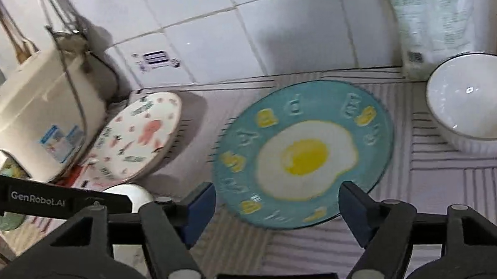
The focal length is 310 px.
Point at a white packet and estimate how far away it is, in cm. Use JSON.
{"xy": [433, 6], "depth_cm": 29.6}
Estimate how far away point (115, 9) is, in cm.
48.7
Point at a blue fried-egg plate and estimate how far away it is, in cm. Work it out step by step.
Location: (283, 161)
Endpoints: (229, 207), (376, 100)
Apparent size = sqrt((376 - 229)^2 + (207 - 100)^2) = 182 px
True size ≈ 19.6 cm
Depth = focal length * true size / apparent size = 310 * 19.6 / 182 = 33.4 cm
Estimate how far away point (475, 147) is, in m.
0.230
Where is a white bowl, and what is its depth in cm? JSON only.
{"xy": [482, 102], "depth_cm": 28.2}
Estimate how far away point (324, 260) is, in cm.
25.9
